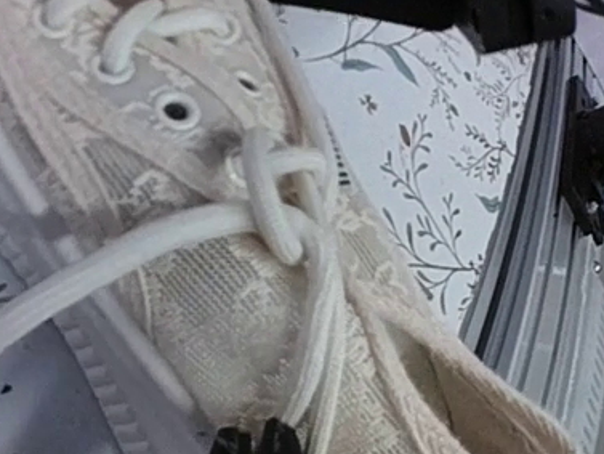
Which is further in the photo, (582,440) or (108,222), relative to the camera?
(582,440)

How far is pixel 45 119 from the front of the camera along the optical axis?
0.09m

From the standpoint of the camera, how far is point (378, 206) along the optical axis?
8.82 inches

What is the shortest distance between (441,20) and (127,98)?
0.337 ft

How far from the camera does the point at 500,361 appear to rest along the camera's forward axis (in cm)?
25.9

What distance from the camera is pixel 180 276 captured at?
0.10m

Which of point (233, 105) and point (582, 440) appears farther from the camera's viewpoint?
point (582, 440)

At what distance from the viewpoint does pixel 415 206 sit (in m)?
0.24

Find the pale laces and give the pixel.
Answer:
[146, 252]

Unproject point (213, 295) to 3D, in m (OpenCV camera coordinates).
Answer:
(-0.016, 0.013, 0.098)

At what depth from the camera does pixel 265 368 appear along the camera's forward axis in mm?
101

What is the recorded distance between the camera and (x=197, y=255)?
9.7 cm

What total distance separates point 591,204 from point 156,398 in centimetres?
38.9

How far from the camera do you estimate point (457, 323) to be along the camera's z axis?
0.788ft

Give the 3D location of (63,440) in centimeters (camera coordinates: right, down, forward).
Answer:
(-5.7, 5.3, 11.8)

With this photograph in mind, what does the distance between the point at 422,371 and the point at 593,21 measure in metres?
0.63

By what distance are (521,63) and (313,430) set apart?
394 mm

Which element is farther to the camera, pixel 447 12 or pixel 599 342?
pixel 599 342
